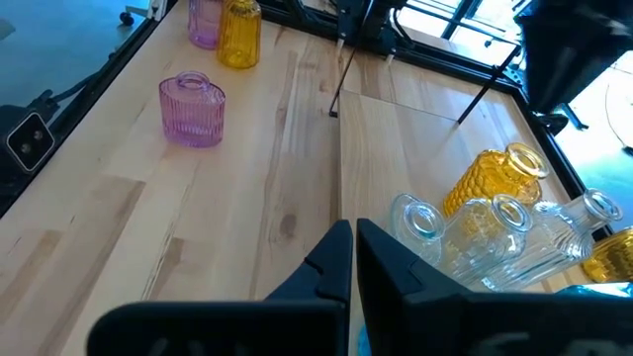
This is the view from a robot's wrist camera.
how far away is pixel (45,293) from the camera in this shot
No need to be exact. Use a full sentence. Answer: The z-distance from the camera to pixel (45,293) is 25 centimeters.
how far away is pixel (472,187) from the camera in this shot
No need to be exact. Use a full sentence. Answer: The z-distance from the camera to pixel (472,187) is 36 centimeters.
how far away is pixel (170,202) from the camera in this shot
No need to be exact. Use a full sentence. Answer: The z-distance from the camera to pixel (170,202) is 33 centimeters.
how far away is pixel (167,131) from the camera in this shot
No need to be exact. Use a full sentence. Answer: The z-distance from the camera to pixel (167,131) is 37 centimeters.
